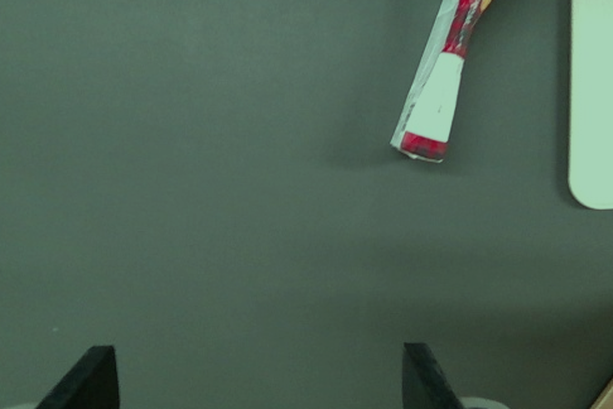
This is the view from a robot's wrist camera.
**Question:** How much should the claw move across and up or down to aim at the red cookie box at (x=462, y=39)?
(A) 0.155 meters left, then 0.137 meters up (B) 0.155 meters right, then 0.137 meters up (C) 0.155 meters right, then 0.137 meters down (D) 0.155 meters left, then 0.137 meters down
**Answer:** B

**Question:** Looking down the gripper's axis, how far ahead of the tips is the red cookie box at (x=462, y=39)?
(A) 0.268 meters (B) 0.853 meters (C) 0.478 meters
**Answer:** A

